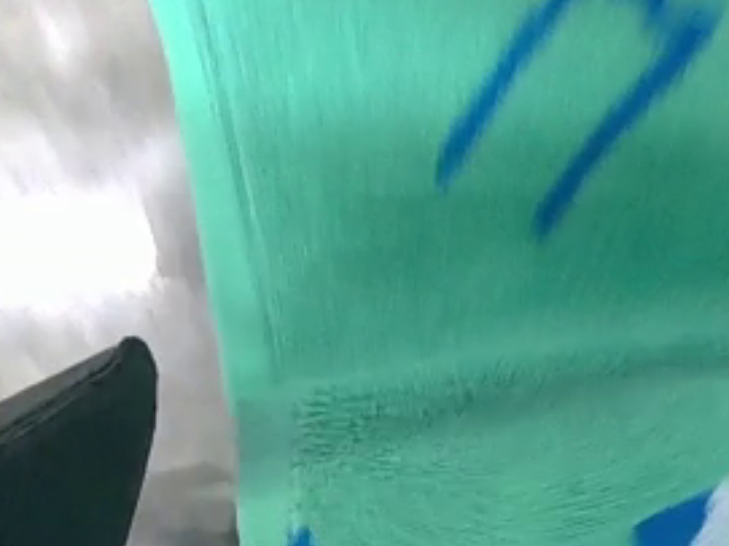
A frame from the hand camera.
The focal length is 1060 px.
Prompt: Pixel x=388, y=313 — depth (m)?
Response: Pixel x=388, y=313 sits about 0.211 m away.

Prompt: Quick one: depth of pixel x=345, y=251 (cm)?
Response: 20.6 cm or so.

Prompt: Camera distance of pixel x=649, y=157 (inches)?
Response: I'd say 7.9 in.

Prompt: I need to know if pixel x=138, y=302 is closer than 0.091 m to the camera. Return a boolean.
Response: False

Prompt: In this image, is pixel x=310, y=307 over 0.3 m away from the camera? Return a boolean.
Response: False

